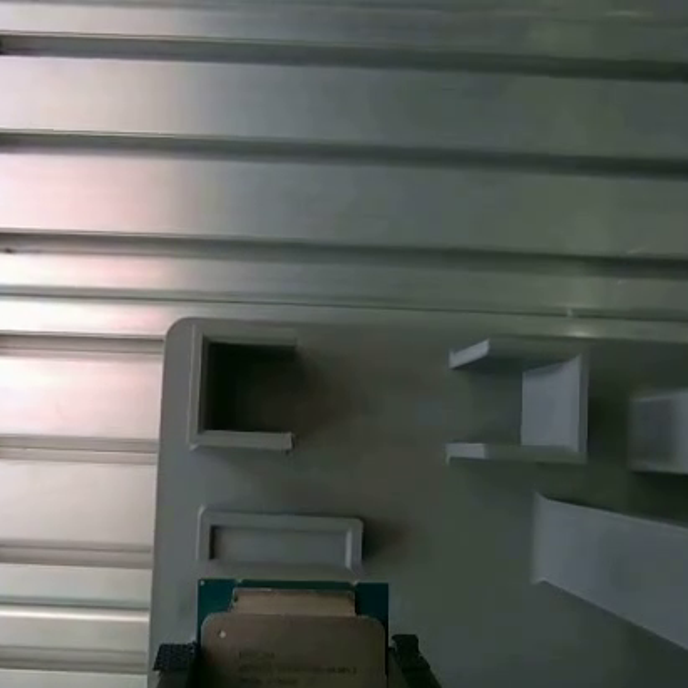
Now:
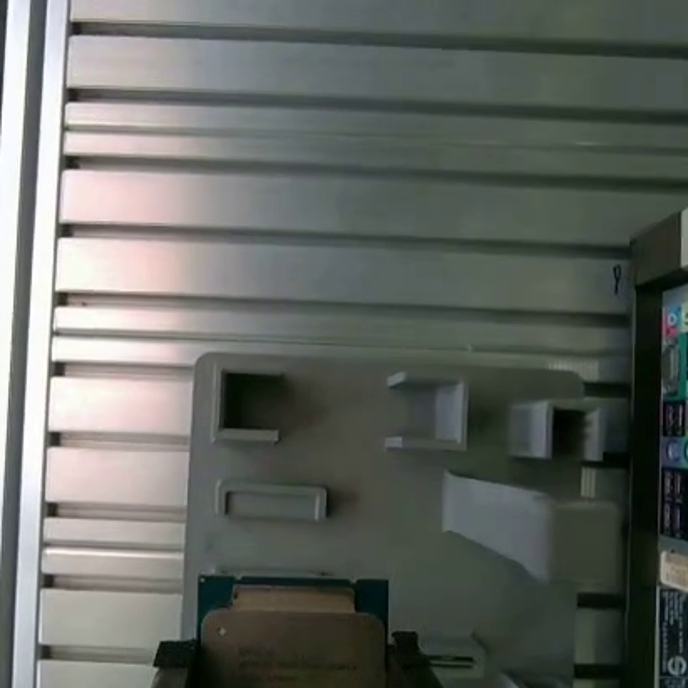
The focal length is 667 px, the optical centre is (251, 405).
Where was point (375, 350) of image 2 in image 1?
[431, 316]
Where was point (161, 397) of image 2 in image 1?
[117, 385]
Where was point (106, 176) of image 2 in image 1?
[38, 64]
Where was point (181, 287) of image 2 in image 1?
[147, 224]
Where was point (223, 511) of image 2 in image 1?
[207, 553]
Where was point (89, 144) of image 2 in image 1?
[13, 19]
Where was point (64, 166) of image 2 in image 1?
out of view
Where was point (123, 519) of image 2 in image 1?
[61, 564]
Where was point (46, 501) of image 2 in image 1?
out of view
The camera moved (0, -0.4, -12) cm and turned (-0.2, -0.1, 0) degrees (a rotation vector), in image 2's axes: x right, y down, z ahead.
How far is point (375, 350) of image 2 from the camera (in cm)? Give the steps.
Match in image 1: (431, 316)
Lens distortion: small
With the camera's turn undone = (431, 316) rotated by (0.2, 0.1, 0) degrees = (432, 314)
Parallax in x = 432 - 375 = 57 px
Pixels from centre = 432 - 251 = 181 px
Depth = (focal length * move right - pixels from centre * move ahead) / parallax = (667 * 0 - 181 * (-12)) / 57 = (0 - (-2172)) / 57 = 2172 / 57 = 38.1 cm
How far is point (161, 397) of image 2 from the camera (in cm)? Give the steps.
Match in image 1: (117, 385)
Lens distortion: small
With the camera's turn undone = (117, 385) rotated by (0.2, 0.1, 0) degrees = (118, 383)
Parallax in x = 118 - 161 = -43 px
Pixels from centre = 118 - 251 = -133 px
Depth = (focal length * move right - pixels from centre * move ahead) / parallax = (667 * 0 - (-133) * (-12)) / (-43) = (0 - 1596) / (-43) = -1596 / (-43) = 37.1 cm
